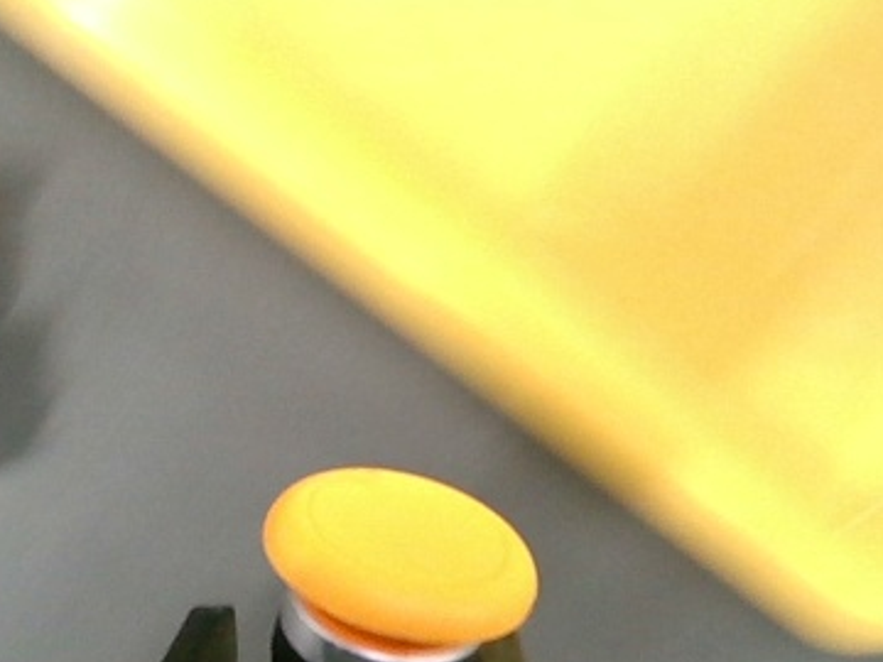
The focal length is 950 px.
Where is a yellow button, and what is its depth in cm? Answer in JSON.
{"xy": [393, 555], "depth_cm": 13.7}
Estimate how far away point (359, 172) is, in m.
0.22
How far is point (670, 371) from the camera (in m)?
0.26
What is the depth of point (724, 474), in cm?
23.8
